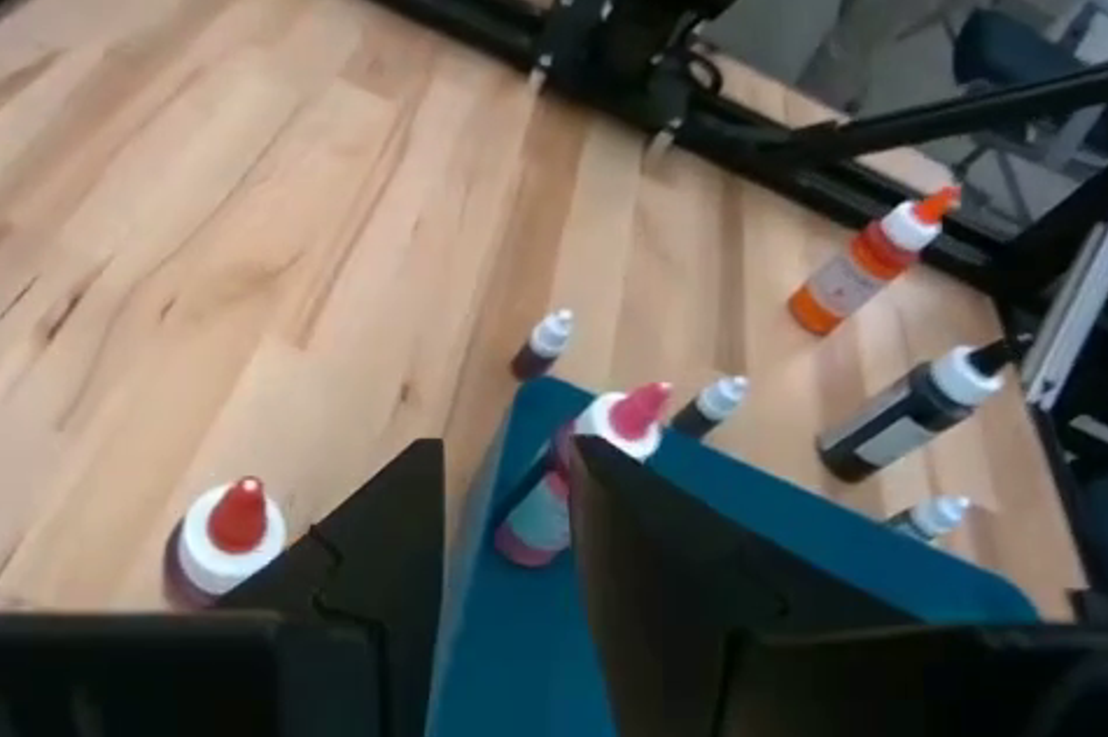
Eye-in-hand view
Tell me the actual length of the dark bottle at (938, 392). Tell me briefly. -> Somewhere around 4.3 inches.
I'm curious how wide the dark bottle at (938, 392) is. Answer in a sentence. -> I'd put it at 1.3 inches.
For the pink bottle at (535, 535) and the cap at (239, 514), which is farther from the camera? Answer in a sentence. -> My answer is the pink bottle.
